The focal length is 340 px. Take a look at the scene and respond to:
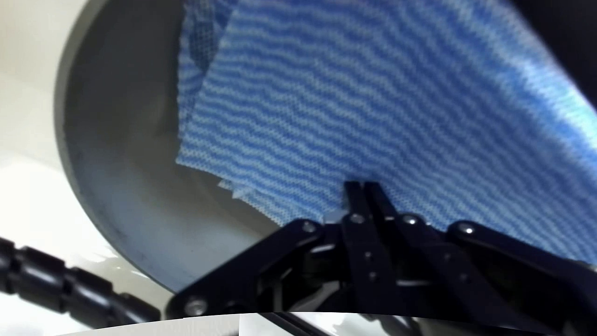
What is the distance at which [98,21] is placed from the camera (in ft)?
0.293

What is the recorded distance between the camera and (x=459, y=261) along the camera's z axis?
0.096m

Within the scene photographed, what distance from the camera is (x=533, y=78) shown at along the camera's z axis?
125 millimetres

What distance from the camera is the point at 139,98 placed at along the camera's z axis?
0.438 feet

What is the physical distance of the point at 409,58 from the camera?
0.424 feet

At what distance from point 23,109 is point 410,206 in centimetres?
23.3

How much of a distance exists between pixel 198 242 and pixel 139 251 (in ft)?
0.102

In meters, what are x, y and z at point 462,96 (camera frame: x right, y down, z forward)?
(0.063, -0.028, 0.133)

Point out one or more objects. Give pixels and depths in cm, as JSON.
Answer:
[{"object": "cloth", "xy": [303, 103], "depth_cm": 14.1}, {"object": "pan", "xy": [117, 140], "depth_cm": 13.4}]

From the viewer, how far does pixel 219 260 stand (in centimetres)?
18.9

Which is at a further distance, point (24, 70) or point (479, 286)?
point (24, 70)

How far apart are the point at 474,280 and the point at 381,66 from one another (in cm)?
8.2

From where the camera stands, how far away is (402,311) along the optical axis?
75mm

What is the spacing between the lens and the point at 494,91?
5.08 inches

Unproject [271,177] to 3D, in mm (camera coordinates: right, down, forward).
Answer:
(-14, 4, 160)

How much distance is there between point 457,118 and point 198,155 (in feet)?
0.362

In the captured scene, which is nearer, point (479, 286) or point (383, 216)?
point (479, 286)

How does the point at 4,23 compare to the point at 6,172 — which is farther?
the point at 6,172
